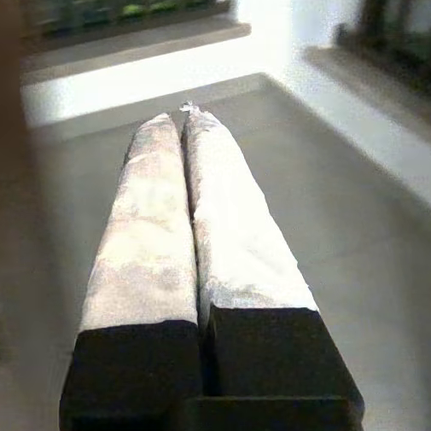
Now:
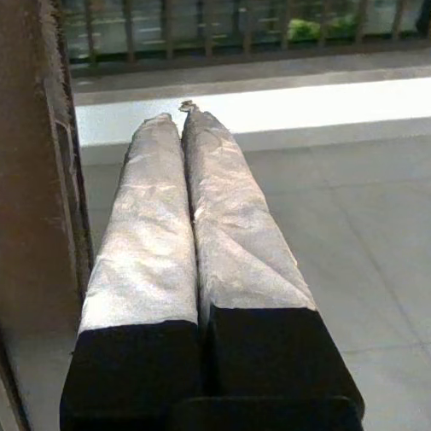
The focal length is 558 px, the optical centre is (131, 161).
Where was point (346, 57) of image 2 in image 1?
[142, 36]
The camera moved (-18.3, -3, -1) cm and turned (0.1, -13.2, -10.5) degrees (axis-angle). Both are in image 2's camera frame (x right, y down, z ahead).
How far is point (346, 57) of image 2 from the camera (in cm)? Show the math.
Same point in image 1: (142, 36)
Lens distortion: small
With the camera's turn undone = (142, 36) rotated by (-0.1, 13.2, 10.5) degrees = (297, 49)
Disparity in x = 297 − 346 = -49 px
Pixels from centre = 297 − 131 = 166 px
Depth = (focal length × move right − pixels from centre × move ahead) ÷ disparity = (558 × (-18.3) − 166 × (-1)) ÷ (-49) = (-10211.4 − (-166)) ÷ (-49) = -10045.4 ÷ (-49) = 205.0 cm
